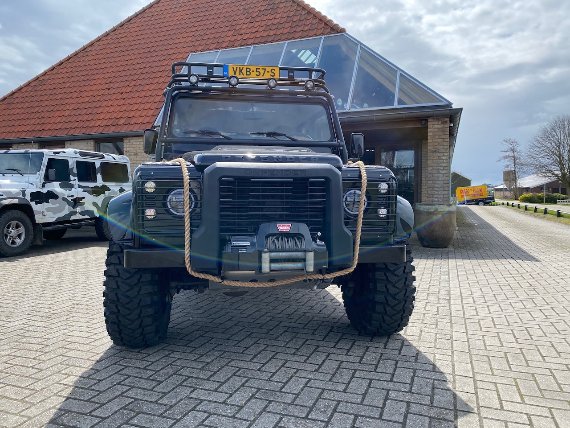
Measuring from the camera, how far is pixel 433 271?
700 centimetres

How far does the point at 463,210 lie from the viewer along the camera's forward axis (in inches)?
1169

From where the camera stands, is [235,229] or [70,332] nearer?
[235,229]

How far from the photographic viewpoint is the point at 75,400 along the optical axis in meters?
2.70

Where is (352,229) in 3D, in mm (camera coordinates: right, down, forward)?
(498, 117, 3180)

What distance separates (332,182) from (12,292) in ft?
16.0

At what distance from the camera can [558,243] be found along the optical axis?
1068cm

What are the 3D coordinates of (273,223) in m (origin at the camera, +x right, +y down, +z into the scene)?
(-0.08, 0.07, 3.03)

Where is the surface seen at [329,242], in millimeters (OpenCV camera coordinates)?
(311, 200, 2994)

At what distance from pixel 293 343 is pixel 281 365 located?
499mm

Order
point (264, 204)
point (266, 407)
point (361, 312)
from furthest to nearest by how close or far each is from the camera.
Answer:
point (361, 312) → point (264, 204) → point (266, 407)

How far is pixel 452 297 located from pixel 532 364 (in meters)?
2.07

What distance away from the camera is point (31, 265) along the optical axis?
767 cm

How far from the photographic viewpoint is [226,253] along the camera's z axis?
9.34 feet

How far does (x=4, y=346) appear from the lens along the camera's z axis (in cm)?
367

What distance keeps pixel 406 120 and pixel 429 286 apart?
16.8 feet

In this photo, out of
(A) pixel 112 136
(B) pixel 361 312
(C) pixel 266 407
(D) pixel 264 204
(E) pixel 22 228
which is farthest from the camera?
(A) pixel 112 136

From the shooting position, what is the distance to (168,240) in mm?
2967

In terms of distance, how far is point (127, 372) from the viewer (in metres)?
3.10

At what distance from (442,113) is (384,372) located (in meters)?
7.48

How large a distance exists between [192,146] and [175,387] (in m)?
2.17

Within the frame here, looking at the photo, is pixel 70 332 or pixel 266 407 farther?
pixel 70 332
